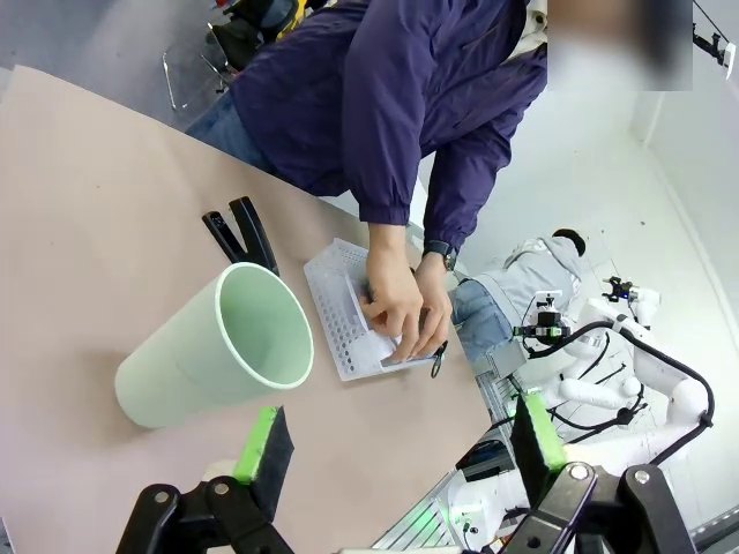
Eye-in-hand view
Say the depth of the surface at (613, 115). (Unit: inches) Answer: 101.0 in.
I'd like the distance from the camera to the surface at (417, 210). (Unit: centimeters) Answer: 152.5 cm.
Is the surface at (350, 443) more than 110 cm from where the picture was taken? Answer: No.
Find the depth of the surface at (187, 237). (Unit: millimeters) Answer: 460 mm.
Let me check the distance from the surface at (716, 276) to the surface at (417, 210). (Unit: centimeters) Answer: 248.5 cm.
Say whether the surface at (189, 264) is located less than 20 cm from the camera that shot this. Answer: No.
